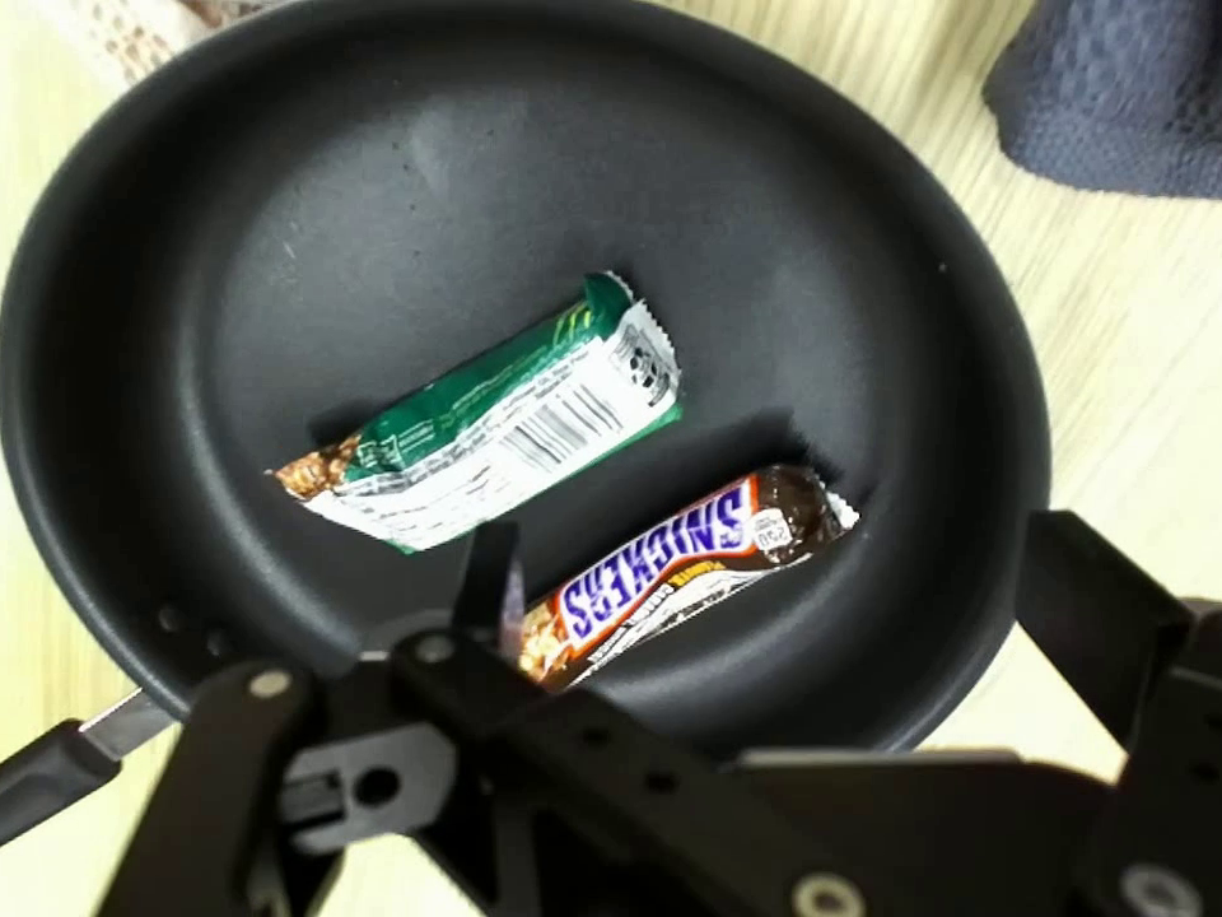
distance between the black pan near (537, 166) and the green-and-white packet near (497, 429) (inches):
2.9
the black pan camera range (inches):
10.2
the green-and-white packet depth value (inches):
10.5
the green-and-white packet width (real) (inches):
1.8
